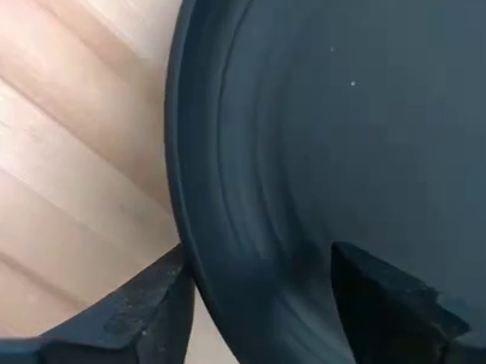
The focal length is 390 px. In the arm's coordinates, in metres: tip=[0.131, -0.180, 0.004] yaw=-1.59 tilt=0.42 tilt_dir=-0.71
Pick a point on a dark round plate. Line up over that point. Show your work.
Dark round plate: at (393, 97)
Where the gripper would land: (261, 252)
Error right in the picture ≈ 0.045 m
Error up in the picture ≈ 0.047 m
Picture right, in the arm's axes = (cos(yaw), sin(yaw)) = (cos(-1.59), sin(-1.59)) = (-0.019, -1.000)
Picture up, in the arm's axes = (-sin(yaw), cos(yaw)) = (1.000, -0.019)
Move = error right * picture right + error up * picture up = 0.045 * (-0.019, -1.000) + 0.047 * (1.000, -0.019) = (0.046, -0.046) m
New position = tip + move = (0.131, -0.180) + (0.046, -0.046) = (0.177, -0.226) m
Distance to move = sqrt(0.046^2 + (-0.046)^2) = 0.065 m
Lined up already (within 0.02 m)? 0.065 >= 0.02, so no
